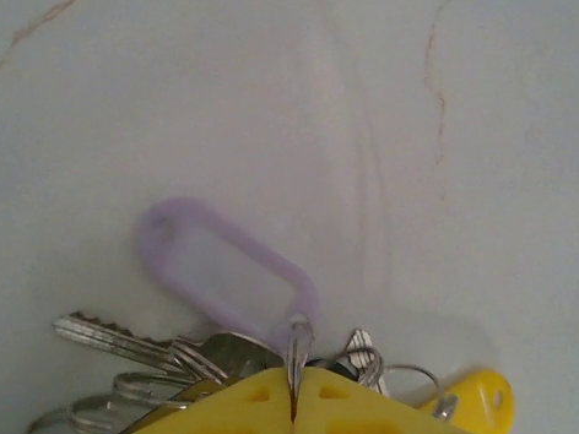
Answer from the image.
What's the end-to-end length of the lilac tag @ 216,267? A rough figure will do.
2 inches or so.
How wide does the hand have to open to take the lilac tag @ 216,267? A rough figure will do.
Probably around 1 inch.
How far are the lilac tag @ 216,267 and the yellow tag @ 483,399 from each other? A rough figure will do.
The distance is about 4 inches.
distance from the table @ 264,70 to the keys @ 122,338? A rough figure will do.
roughly 3 inches
